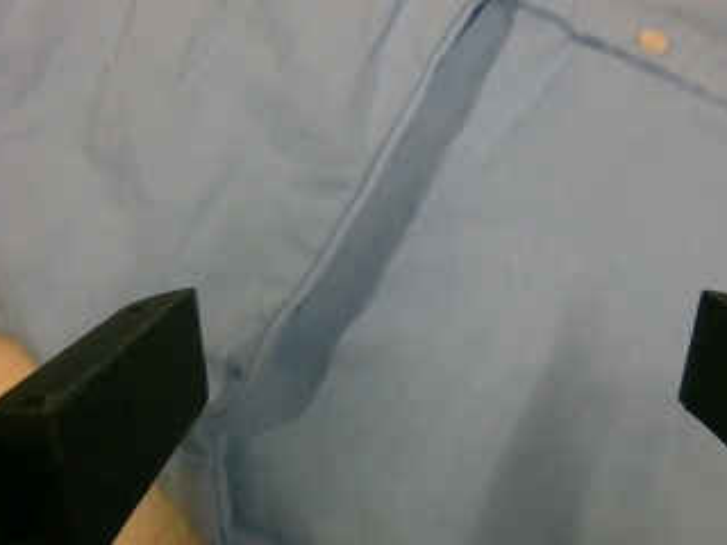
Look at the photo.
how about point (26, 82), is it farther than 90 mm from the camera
yes

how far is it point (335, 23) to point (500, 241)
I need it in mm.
100 mm

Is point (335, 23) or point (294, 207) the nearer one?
point (294, 207)

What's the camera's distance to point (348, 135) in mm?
157 mm

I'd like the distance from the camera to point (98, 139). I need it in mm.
157 mm

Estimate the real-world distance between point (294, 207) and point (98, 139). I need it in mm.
66 mm

